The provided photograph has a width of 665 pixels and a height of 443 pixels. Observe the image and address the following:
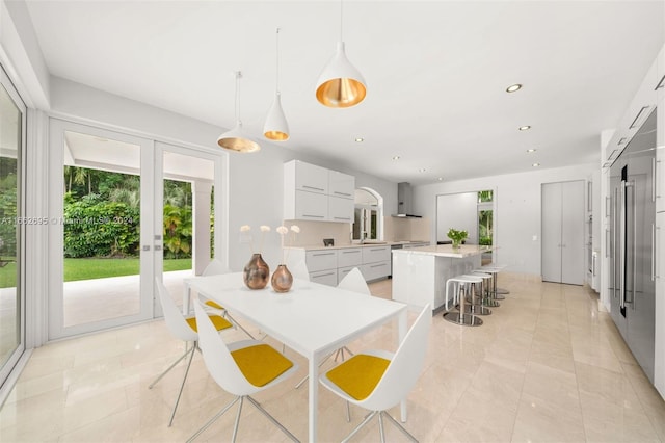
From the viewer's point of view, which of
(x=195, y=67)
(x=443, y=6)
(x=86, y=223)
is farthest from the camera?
(x=86, y=223)

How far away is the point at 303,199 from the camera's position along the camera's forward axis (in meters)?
4.45

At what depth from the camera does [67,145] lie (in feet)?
8.69

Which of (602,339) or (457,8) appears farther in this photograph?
(602,339)

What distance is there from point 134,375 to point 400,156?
15.5 ft

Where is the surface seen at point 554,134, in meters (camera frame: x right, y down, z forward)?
(3.16, -1.24, 3.77)

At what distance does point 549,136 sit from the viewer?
12.6 feet

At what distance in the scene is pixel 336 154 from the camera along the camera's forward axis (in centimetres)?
490

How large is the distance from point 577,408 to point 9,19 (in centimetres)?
403

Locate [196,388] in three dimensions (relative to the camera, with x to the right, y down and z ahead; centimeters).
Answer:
(-95, 117, 186)

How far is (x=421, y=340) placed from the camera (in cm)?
108

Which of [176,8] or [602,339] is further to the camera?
[602,339]

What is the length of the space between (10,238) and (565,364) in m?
4.62

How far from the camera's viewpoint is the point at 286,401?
174 centimetres

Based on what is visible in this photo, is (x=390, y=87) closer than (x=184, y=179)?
Yes

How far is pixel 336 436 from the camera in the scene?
4.78 feet

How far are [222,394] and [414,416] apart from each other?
1.26 m

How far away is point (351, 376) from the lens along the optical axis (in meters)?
1.30

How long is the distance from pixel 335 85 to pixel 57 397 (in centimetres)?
271

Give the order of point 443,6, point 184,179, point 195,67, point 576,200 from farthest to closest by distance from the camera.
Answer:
1. point 576,200
2. point 184,179
3. point 195,67
4. point 443,6

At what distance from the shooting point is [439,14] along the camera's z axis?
1.69 meters

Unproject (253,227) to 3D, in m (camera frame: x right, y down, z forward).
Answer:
(-1.20, 0.09, 3.99)

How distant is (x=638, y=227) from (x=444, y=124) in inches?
83.9
